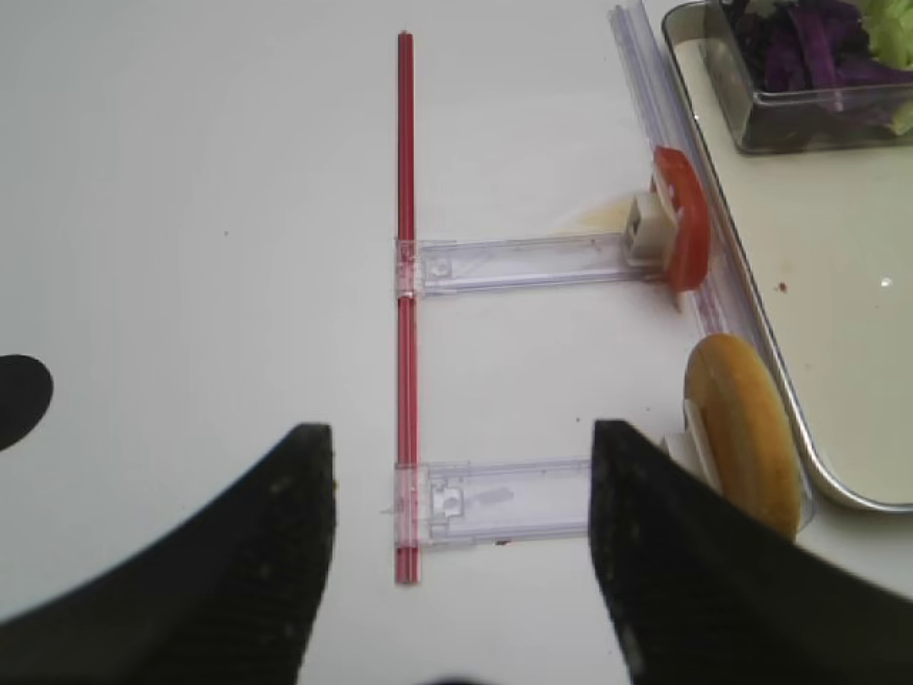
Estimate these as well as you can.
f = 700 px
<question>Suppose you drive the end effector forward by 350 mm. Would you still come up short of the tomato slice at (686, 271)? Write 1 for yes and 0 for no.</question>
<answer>0</answer>
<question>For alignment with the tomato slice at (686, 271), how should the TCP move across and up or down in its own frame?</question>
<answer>right by 122 mm and down by 45 mm</answer>
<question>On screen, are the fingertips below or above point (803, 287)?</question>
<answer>below</answer>
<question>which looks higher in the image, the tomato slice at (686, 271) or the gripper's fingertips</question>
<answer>the tomato slice at (686, 271)</answer>
